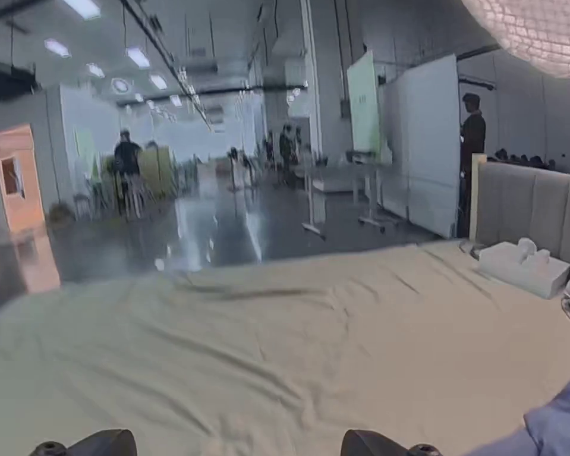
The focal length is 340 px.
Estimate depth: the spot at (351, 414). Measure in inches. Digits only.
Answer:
18.3
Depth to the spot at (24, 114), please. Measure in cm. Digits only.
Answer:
553.6
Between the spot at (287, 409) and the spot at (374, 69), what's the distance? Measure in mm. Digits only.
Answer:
4336
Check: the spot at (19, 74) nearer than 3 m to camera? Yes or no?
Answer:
No.
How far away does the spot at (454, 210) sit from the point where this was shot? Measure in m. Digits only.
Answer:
3.053
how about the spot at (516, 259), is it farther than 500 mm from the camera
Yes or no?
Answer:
Yes.
